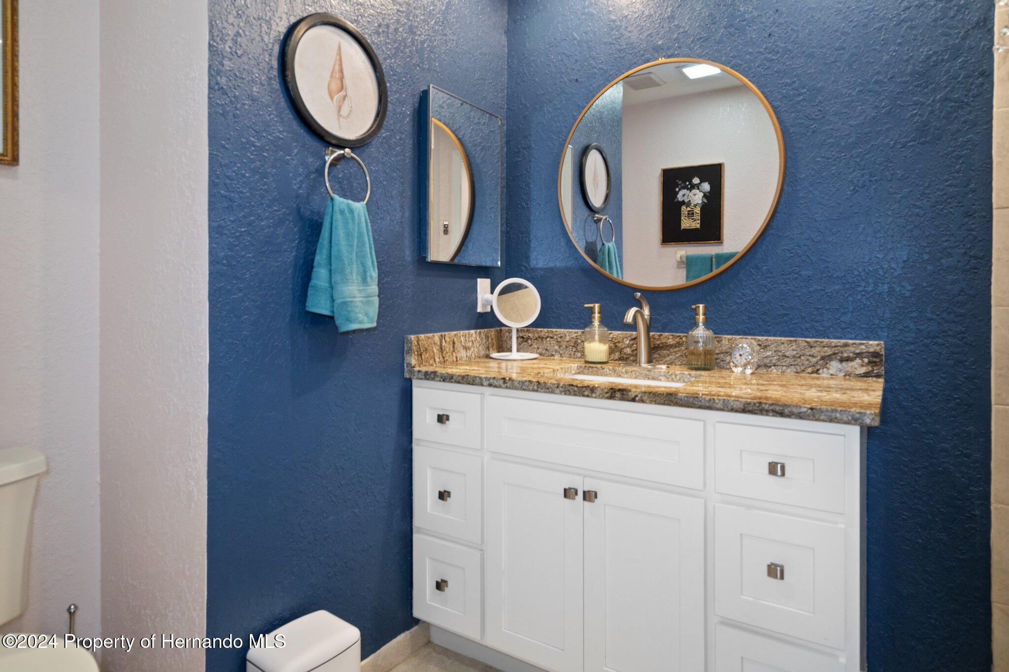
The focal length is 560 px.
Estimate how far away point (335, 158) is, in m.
1.46
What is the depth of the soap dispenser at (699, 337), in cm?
173.4
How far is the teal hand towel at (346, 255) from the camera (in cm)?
147.9
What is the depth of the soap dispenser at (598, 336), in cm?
193.2
